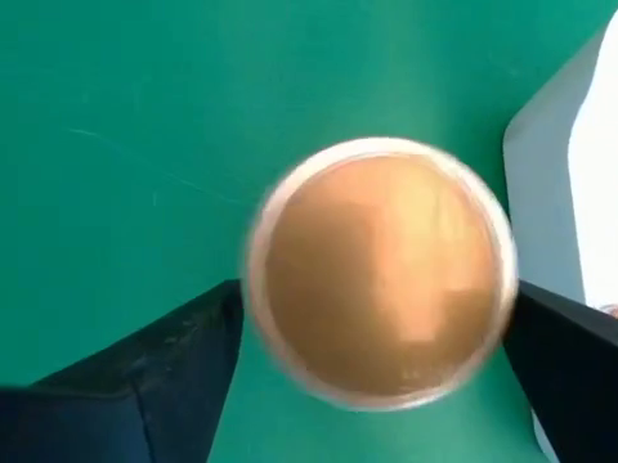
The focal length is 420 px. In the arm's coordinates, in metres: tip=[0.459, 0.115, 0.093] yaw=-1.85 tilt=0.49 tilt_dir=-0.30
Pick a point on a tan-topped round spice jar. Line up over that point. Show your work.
Tan-topped round spice jar: pixel (380, 269)
Where the gripper would land: (367, 303)
Gap right in the image ≈ 0.000 m
Gap up in the image ≈ 0.008 m
Image right, in the arm's axes = (cos(yaw), sin(yaw)) = (cos(-1.85), sin(-1.85)) = (-0.276, -0.961)
Image up, in the arm's axes = (-sin(yaw), cos(yaw)) = (0.961, -0.276)
Move = gap right * image right + gap up * image up = 0.000 * (-0.276, -0.961) + 0.008 * (0.961, -0.276) = (0.008, -0.002) m
Goal = tip + move = (0.459, 0.115) + (0.008, -0.002) = (0.467, 0.113) m
Length of the move = sqrt(0.008^2 + (-0.002)^2) = 0.008 m
Lined up to begin with (within 0.02 m)? 0.008 < 0.02, so yes
